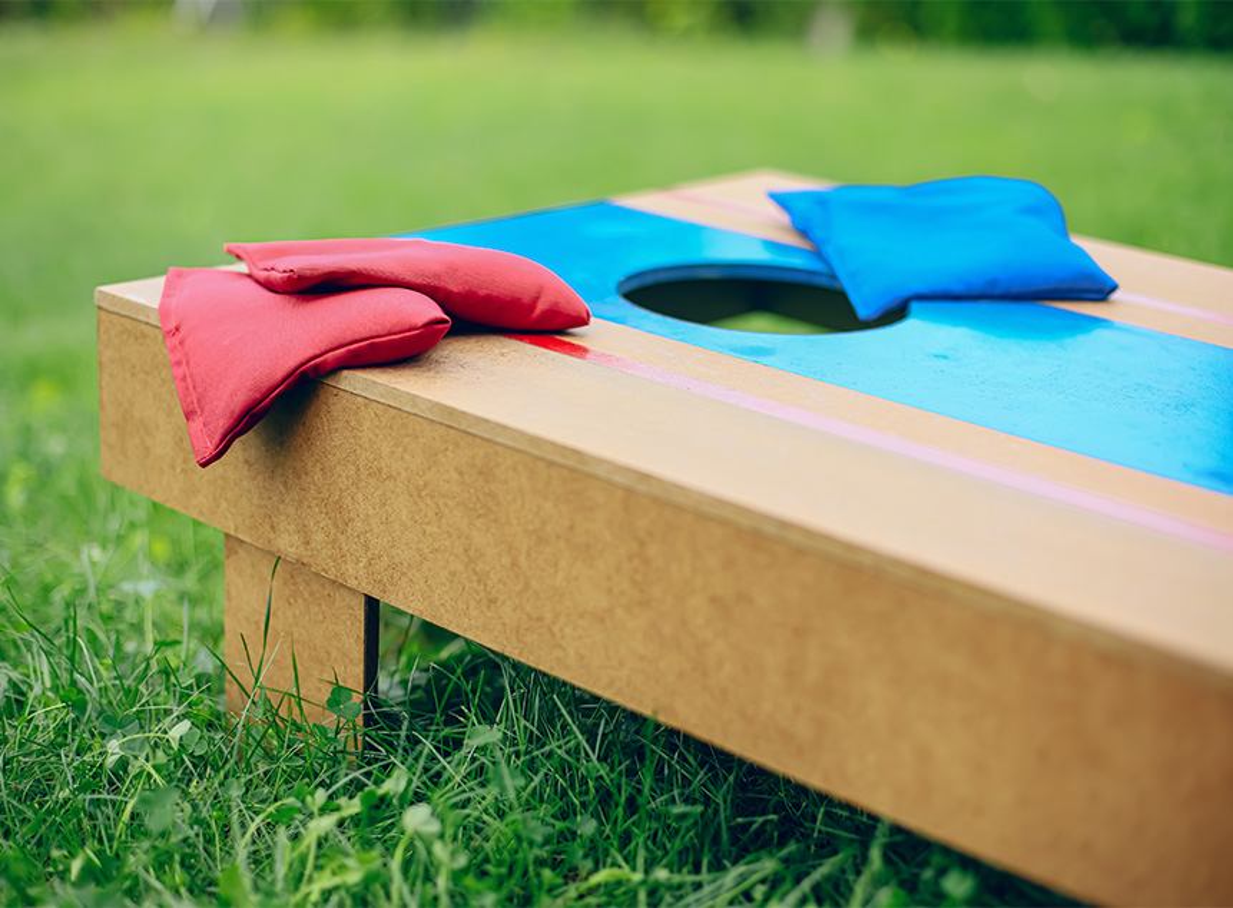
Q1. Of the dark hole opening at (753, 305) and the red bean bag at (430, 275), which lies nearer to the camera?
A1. red bean bag

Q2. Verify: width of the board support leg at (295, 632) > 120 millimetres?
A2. No.

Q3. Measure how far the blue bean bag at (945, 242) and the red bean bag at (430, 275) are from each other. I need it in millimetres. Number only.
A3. 280

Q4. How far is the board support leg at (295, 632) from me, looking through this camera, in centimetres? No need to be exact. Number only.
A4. 81

